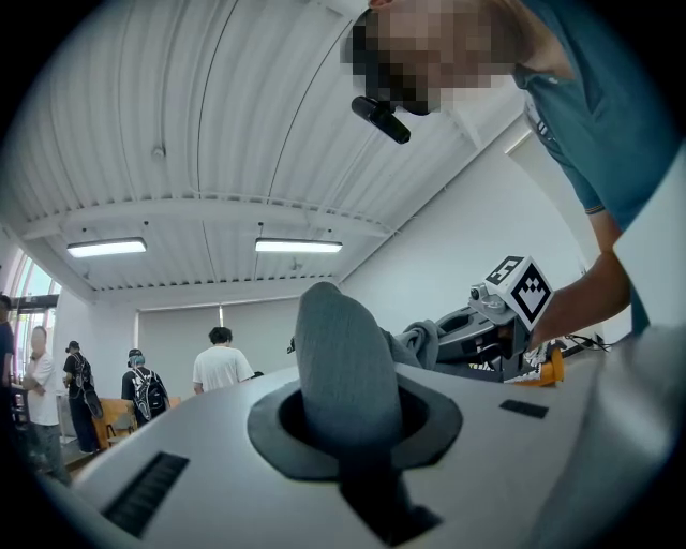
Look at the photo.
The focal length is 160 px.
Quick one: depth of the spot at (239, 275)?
8.8 ft
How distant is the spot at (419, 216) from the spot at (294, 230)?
6.5 ft
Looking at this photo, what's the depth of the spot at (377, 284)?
10.6 ft
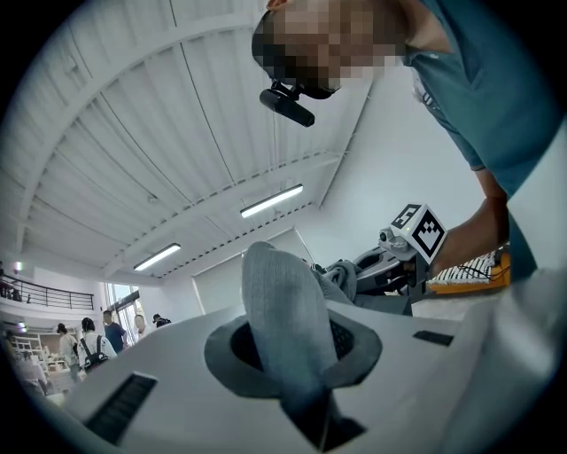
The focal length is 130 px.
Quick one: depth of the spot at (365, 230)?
9.1 ft
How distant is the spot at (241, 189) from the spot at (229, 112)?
3.6 ft
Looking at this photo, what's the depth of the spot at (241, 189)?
6.4 ft
